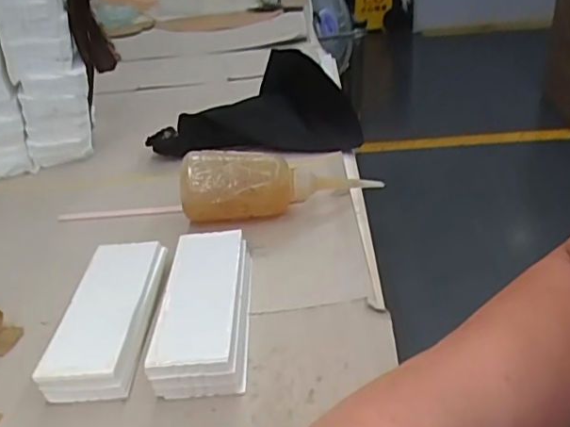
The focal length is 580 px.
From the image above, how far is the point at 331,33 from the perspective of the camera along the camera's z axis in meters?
2.64

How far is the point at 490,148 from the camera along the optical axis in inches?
102.36

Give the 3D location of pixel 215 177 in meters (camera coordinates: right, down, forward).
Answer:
(-0.063, -0.032, 0.520)

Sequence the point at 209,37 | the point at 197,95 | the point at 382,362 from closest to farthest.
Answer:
the point at 382,362 → the point at 197,95 → the point at 209,37

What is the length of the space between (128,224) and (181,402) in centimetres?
26.2

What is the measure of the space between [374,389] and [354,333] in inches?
4.88

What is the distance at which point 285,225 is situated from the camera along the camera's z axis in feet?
1.79

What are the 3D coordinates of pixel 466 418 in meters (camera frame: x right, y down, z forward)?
(0.078, 0.088, 0.252)

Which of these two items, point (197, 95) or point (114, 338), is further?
point (197, 95)

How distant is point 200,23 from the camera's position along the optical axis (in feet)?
4.62

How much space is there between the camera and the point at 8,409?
0.37m

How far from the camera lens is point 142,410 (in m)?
0.36

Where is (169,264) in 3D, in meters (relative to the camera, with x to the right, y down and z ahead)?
(-0.100, 0.044, 0.496)

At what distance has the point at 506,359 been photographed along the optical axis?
28.3 centimetres

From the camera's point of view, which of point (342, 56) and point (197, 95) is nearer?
point (197, 95)

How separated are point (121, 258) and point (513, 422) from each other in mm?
324

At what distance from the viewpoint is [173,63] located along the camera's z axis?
1063 mm

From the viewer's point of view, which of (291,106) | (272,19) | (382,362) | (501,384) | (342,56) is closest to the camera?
(501,384)

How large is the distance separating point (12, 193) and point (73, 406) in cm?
36.8

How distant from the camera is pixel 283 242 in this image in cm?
51.5

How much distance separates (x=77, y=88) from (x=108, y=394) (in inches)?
16.21

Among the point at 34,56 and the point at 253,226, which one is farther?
the point at 34,56

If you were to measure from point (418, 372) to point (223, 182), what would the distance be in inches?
11.39
